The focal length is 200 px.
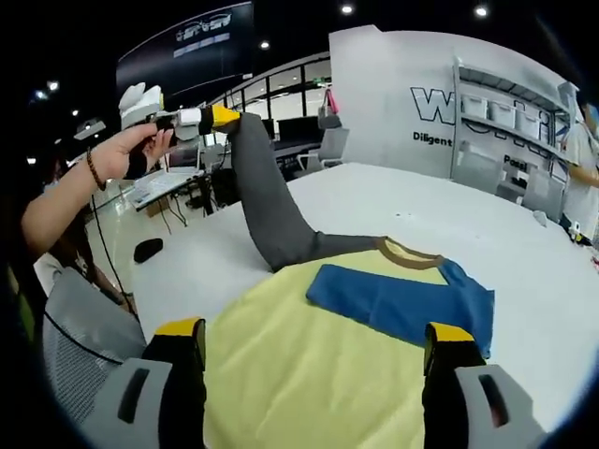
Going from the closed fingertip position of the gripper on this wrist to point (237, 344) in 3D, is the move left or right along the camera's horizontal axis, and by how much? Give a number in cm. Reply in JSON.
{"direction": "left", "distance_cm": 10.2}

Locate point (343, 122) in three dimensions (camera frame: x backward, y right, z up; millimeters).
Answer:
(-2515, 475, 1634)

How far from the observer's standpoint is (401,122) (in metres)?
2.100

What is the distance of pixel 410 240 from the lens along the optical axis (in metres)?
0.381

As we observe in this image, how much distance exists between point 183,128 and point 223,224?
343 mm

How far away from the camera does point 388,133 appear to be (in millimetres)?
2267

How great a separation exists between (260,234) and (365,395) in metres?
0.270

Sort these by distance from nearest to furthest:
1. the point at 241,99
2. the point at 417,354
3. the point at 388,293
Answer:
the point at 417,354
the point at 388,293
the point at 241,99

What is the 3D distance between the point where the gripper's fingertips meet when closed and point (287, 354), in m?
0.115

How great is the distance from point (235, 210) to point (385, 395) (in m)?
0.585

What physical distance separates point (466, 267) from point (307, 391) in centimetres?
34.3

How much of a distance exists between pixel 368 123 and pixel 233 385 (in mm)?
2909

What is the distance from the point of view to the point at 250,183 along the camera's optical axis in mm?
279

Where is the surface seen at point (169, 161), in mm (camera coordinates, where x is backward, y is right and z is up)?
(-668, -620, 324)

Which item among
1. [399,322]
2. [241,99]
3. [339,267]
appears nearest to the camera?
[399,322]

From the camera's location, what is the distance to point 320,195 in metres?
0.635

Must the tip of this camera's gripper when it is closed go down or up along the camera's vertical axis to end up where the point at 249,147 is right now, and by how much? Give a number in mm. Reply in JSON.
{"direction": "up", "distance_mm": 184}

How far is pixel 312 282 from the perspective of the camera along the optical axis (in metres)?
0.292

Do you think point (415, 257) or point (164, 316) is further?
point (415, 257)

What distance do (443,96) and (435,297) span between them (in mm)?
2694

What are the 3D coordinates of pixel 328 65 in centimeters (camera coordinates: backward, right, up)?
(-265.9, 34.6, 312.4)

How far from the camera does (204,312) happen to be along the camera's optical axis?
25.1 centimetres

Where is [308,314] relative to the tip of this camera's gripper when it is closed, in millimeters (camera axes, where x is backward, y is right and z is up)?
(-119, -14, -51)

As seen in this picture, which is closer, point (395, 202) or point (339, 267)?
point (339, 267)

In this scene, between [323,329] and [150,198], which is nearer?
[323,329]

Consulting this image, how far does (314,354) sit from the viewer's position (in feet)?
0.645

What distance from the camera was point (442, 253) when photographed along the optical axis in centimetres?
33.5
